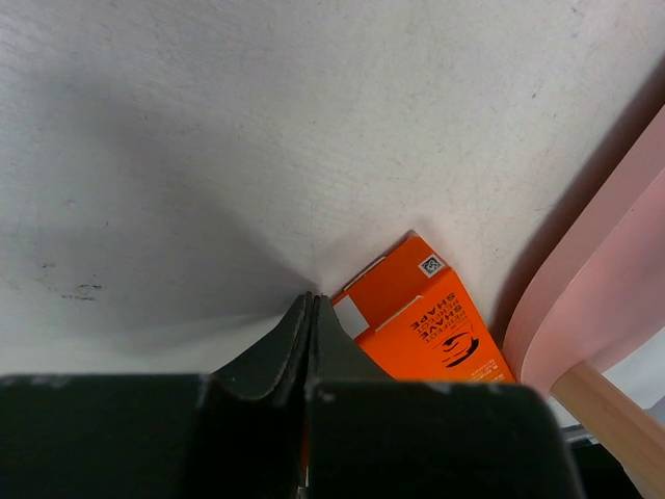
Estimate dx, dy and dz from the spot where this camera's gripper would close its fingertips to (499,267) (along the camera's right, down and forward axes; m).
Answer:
(0.088, -0.011, 0.050)

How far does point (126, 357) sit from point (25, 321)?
31mm

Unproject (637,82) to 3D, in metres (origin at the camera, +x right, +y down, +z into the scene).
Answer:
(0.124, -0.069, 0.163)

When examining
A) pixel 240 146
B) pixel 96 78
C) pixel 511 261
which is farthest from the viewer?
pixel 511 261

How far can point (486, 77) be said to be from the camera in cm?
12.9

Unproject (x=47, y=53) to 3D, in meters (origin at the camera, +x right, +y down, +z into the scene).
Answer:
(-0.055, -0.039, 0.079)

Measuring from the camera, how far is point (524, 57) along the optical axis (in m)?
0.130

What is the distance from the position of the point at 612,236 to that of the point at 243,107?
159 mm

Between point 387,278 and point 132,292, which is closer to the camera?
point 132,292

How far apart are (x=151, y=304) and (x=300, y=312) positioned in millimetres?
46

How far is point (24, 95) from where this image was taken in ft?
0.266

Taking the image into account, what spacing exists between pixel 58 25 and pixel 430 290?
12.1 centimetres

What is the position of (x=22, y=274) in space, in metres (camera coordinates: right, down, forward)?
(-0.078, 0.005, 0.102)

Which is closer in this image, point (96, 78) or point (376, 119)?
point (96, 78)

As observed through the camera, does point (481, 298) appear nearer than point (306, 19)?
No

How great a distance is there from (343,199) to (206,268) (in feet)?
0.158

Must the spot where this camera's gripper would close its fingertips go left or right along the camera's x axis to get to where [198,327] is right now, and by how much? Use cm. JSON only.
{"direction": "left", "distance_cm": 3.9}

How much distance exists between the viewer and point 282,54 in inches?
3.85

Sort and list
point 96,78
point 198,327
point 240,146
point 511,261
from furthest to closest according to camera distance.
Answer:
point 511,261 → point 198,327 → point 240,146 → point 96,78

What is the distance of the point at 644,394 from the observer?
22.41 inches

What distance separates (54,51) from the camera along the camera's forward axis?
0.079 meters

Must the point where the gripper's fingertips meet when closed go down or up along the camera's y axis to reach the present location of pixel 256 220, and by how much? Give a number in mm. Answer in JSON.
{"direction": "up", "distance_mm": 27}

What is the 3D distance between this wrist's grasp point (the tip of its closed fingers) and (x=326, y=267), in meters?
0.013

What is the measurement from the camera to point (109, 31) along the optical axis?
3.19 inches

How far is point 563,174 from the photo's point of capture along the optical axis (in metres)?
0.177

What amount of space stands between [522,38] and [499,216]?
7.2 centimetres

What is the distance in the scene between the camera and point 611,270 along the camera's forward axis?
19.1cm
